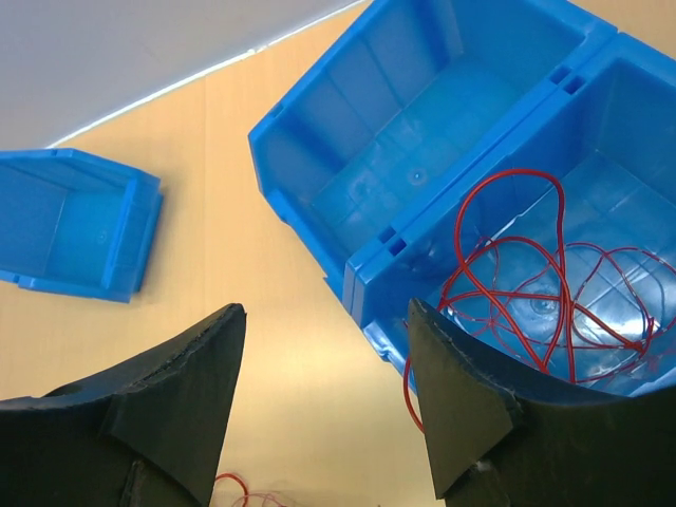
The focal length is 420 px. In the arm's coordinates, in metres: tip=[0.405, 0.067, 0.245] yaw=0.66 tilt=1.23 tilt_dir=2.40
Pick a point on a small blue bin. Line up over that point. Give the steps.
Small blue bin: pixel (428, 79)
Spot straight below the gripper: (453, 354)
Gap right in the image ≈ 0.005 m, after correcting for the viewing angle (in raw pixels, the point is left of the landing spot)
Gap up in the image ≈ 0.251 m
Image right, in the arm's axes = (cos(yaw), sin(yaw)) = (cos(0.66), sin(0.66)) = (0.790, 0.613)
Image up, in the arm's axes = (-sin(yaw), cos(yaw)) = (-0.613, 0.790)
Move = gap right × image right + gap up × image up = 0.005 × (0.790, 0.613) + 0.251 × (-0.613, 0.790) = (-0.150, 0.201) m
New position = tip + move = (0.405, 0.067) + (-0.150, 0.201) = (0.255, 0.268) m
Length of the move = √((-0.150)² + 0.201²) = 0.251 m
Already lined up (within 0.02 m)? 0.251 ≥ 0.02, so no
